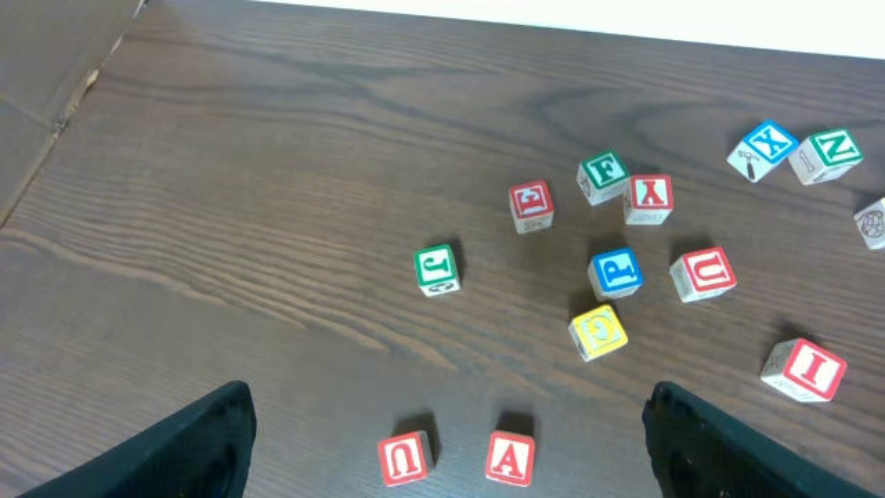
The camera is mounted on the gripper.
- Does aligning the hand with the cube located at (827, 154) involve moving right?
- Yes.
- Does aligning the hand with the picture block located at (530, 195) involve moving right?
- Yes.
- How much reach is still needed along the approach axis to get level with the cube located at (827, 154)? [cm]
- The along-axis distance from the fingertips to the cube located at (827, 154) works out to 26.7 cm.
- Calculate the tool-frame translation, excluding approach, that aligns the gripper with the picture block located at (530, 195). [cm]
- To line the gripper up with the picture block located at (530, 195) in its own frame, it should move 6.8 cm to the right and 4.9 cm down.
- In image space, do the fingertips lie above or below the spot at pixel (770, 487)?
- In the photo, the fingertips are above the spot at pixel (770, 487).
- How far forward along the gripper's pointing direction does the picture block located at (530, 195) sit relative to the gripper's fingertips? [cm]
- The approach-axis offset between the TCP and the picture block located at (530, 195) is 27.6 cm.
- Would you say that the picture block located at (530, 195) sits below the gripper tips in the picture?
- No.
